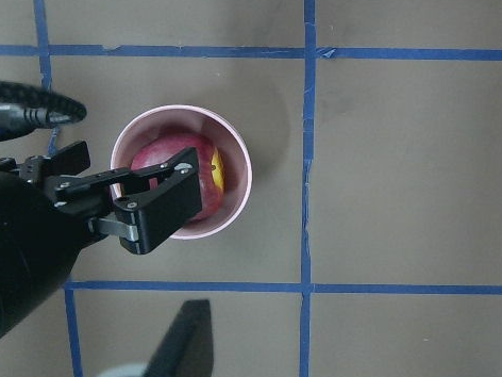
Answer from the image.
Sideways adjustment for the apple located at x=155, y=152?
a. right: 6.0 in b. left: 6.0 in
b

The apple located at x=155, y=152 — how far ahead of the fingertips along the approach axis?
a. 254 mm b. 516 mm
a

